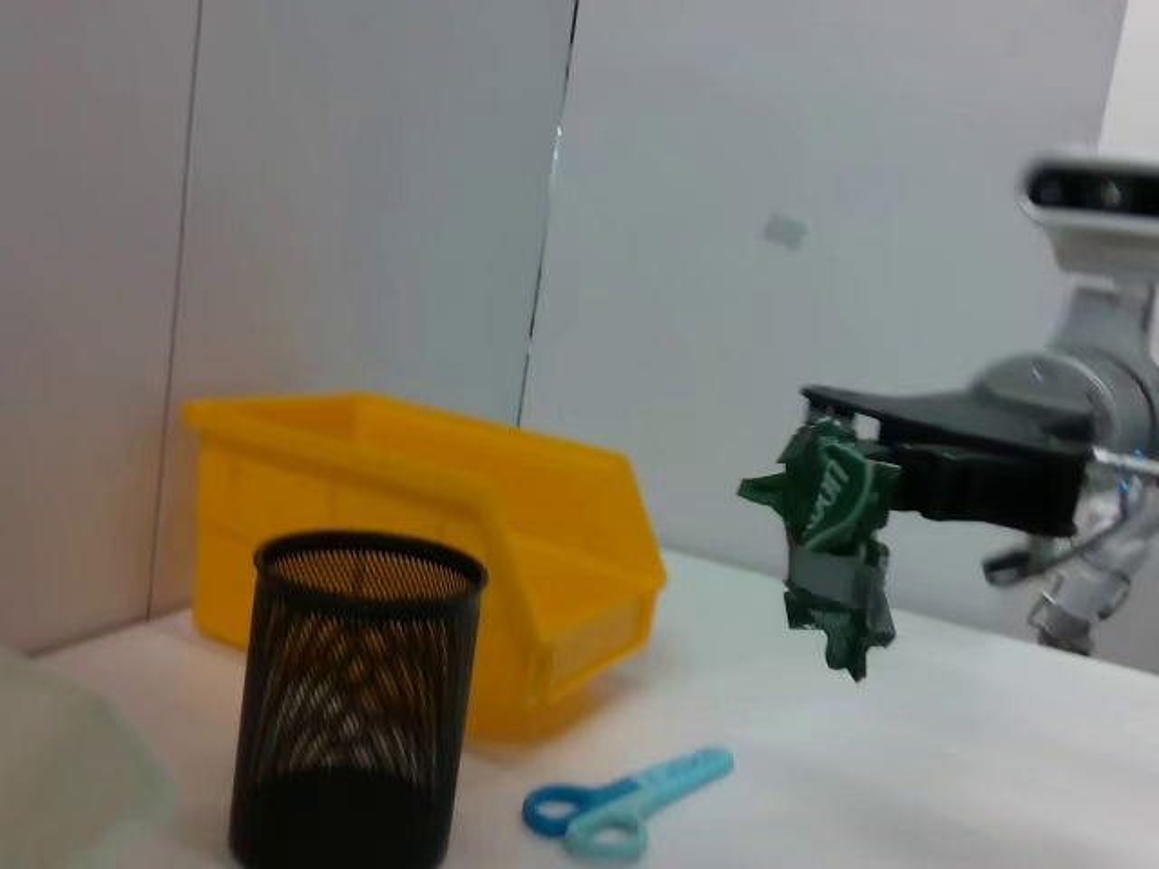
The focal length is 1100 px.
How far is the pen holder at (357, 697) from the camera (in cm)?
37.6
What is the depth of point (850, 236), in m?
0.84
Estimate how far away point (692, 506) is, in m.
0.91
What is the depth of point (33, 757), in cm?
36.2
